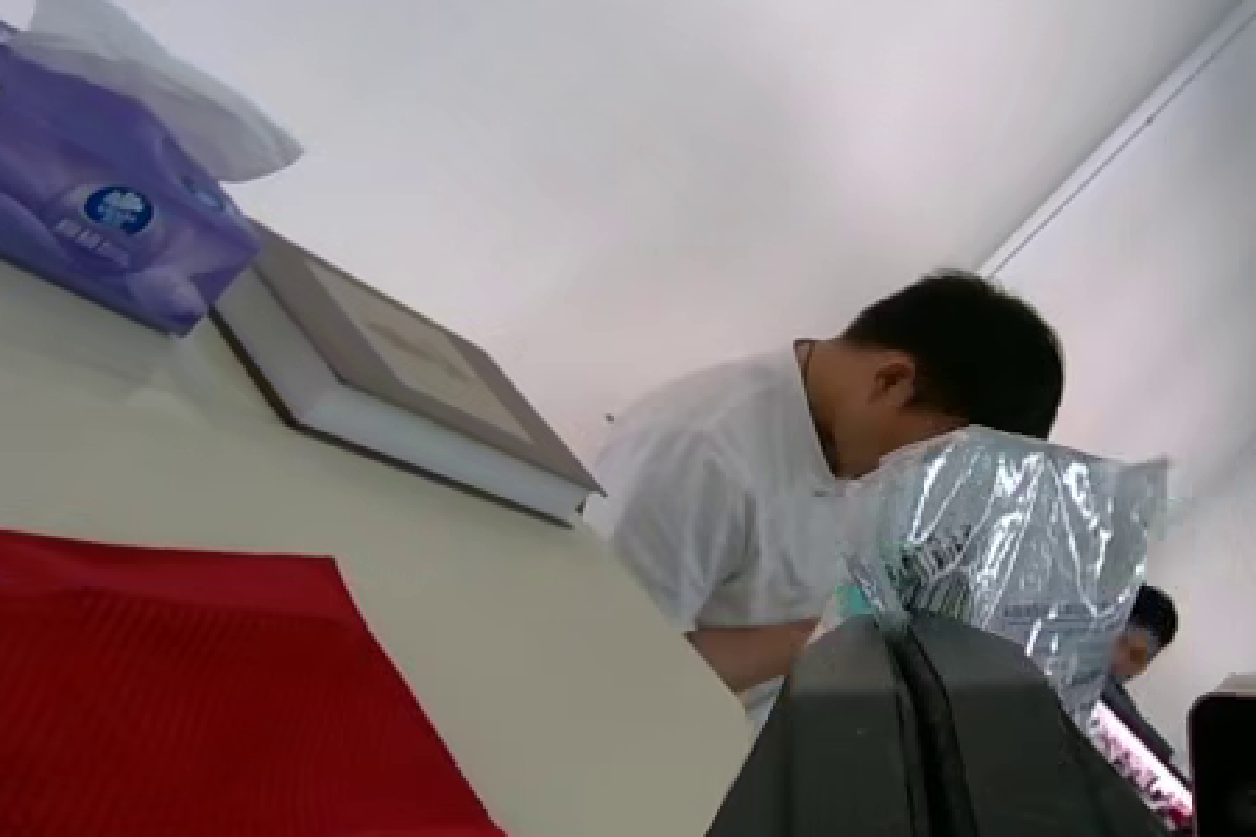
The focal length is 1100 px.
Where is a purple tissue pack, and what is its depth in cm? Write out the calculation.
Pixel: (68, 179)
Edge pixels: (33, 272), (122, 95)
Size in pixels = √((122 - 33)² + (272 - 95)²) = 198 px
Physical size ≈ 8.3 cm
Depth = focal length · physical size / size in pixels = 1100 · 8.3 / 198 = 46.1 cm
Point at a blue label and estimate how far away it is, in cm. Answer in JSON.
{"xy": [115, 207], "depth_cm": 45.8}
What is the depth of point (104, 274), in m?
0.471
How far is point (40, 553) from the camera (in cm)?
30.4
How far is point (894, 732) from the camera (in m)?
0.074
